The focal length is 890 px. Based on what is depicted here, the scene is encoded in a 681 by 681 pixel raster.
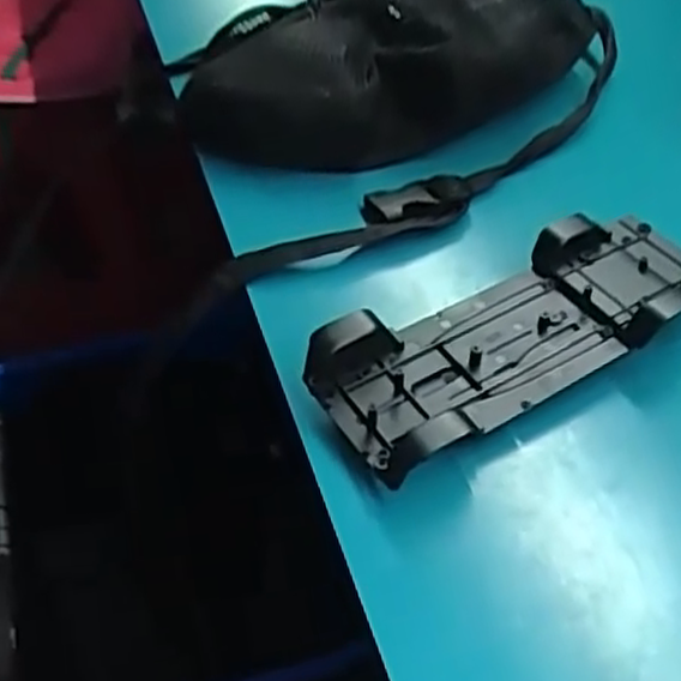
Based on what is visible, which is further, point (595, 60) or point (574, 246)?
point (595, 60)

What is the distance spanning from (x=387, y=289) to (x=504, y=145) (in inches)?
5.19

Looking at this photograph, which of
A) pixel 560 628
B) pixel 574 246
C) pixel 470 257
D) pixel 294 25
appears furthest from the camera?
pixel 294 25

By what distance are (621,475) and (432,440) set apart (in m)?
0.09

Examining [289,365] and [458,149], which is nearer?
[289,365]

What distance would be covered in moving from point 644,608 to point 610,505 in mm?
48

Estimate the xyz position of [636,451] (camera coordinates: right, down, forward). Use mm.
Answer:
(127, 47, 371)

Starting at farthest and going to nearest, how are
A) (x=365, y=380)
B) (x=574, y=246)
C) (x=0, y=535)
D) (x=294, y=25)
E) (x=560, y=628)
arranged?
(x=0, y=535), (x=294, y=25), (x=574, y=246), (x=365, y=380), (x=560, y=628)

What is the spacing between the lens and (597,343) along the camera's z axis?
0.40 meters

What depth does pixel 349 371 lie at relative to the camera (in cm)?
38.4

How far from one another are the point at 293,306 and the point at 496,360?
11.3 centimetres

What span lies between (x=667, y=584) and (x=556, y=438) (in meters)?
0.09

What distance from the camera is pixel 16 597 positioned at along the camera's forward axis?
34.10 inches

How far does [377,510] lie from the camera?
0.36 m

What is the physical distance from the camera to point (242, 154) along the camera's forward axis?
547 millimetres

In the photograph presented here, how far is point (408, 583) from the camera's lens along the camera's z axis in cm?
33.7

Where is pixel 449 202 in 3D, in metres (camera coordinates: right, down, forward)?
(0.060, -0.076, 0.492)

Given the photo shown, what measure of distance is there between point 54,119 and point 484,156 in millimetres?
516

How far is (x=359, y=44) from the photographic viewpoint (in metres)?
0.54

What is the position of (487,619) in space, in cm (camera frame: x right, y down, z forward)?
(5.4, 10.3, 31.8)

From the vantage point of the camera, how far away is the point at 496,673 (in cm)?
30.3

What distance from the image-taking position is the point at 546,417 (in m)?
0.39

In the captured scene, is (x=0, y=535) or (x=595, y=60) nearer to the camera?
(x=595, y=60)
